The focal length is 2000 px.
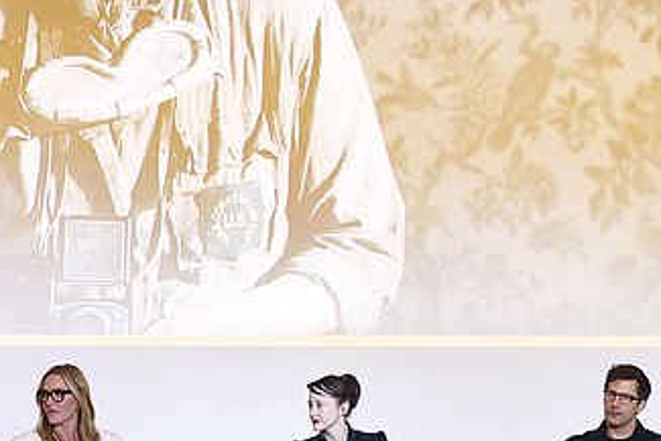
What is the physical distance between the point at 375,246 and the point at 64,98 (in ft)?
4.11

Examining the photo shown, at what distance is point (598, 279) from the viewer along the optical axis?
7379mm

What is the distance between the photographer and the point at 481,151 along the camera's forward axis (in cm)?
738

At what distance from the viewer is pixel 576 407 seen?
7359 mm

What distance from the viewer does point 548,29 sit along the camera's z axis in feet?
24.3

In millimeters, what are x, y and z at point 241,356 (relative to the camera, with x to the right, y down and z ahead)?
(-325, 495, 7272)

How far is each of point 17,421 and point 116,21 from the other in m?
1.49

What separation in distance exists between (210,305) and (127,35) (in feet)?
3.37

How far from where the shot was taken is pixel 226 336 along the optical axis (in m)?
7.26

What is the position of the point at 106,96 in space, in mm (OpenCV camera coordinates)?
(-808, -448, 7260)

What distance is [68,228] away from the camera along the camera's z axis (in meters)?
7.23

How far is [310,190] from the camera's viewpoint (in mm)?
7350

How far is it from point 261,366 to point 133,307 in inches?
20.1

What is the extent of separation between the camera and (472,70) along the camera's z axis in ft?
24.2

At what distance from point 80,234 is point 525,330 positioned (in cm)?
166

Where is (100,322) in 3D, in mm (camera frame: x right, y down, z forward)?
(-828, 366, 7221)

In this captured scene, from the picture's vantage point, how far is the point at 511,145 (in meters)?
7.39

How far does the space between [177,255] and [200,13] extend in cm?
89
